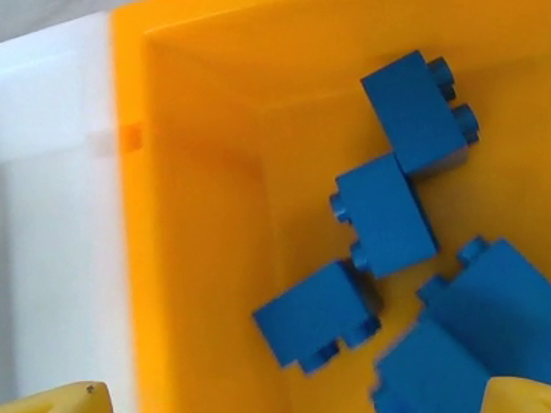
Question: If a text caption were centered exactly between the blue lego seen at (x=374, y=200) and the blue brick seen at (x=500, y=309), on which side of the caption would the blue brick seen at (x=500, y=309) be: left or right?
Answer: right

Question: If a robot sorting these two by position mixed up its rule and ordered them left-to-right instead of right-to-left, which comes first, the blue lego seen at (x=374, y=200) or the blue brick seen at (x=500, y=309)?
Answer: the blue lego

